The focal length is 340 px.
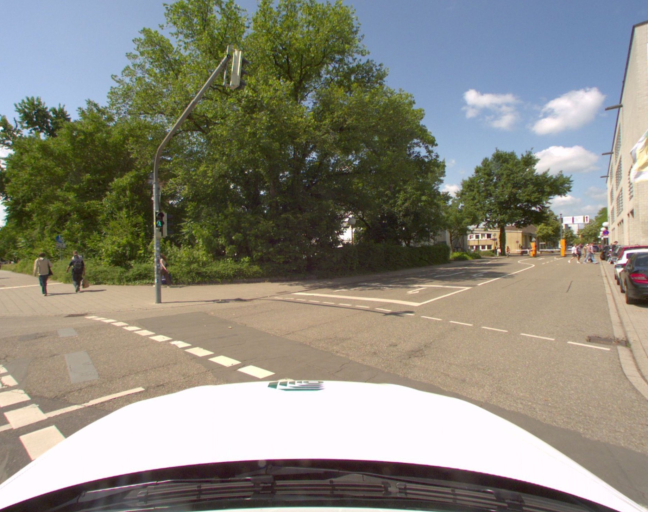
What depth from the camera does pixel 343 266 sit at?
2213 cm

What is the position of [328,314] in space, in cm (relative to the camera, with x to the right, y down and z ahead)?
(6, 142, 847)

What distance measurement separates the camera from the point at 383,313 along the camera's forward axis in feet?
28.1

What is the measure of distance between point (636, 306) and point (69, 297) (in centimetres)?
1805

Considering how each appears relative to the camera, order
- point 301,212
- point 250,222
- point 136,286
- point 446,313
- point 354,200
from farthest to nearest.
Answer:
point 354,200, point 301,212, point 250,222, point 136,286, point 446,313

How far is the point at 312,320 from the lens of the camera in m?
7.70

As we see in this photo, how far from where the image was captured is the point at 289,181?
2035cm

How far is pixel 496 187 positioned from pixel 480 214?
37.9 feet

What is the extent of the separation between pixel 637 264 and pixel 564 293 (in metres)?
2.90

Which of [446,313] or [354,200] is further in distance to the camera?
[354,200]

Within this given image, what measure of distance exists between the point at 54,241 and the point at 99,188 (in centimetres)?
800

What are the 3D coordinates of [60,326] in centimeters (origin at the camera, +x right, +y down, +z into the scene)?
(-603, 159, 725)

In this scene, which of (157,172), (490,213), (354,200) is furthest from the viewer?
(490,213)

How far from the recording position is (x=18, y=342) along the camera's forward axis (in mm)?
5634

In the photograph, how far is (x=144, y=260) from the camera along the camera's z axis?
17.4 m

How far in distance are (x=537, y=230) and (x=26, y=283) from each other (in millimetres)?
94150

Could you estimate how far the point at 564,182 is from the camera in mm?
59681

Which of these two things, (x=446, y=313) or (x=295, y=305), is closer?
(x=446, y=313)

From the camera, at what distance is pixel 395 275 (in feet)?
74.1

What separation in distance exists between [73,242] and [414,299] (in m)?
24.0

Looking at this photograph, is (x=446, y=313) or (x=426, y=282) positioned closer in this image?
(x=446, y=313)

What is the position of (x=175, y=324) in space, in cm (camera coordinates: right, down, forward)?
(-336, 151, 737)

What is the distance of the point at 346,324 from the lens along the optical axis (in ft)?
24.2
